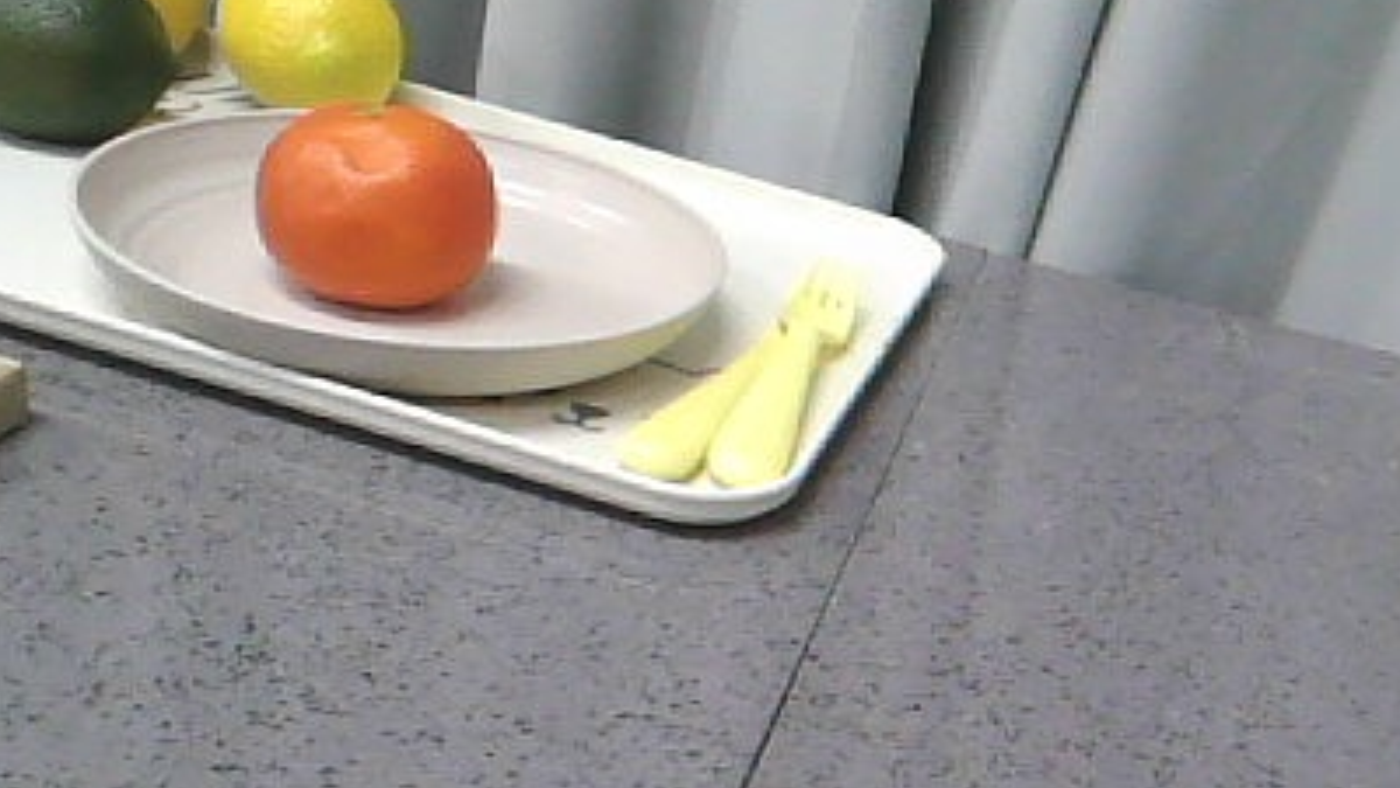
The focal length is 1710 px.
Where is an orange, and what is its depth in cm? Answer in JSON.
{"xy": [372, 194], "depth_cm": 49.6}
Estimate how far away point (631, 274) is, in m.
0.583
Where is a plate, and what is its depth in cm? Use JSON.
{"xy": [607, 271], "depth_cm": 58.8}
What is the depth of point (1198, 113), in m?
0.673
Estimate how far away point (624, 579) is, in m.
0.429
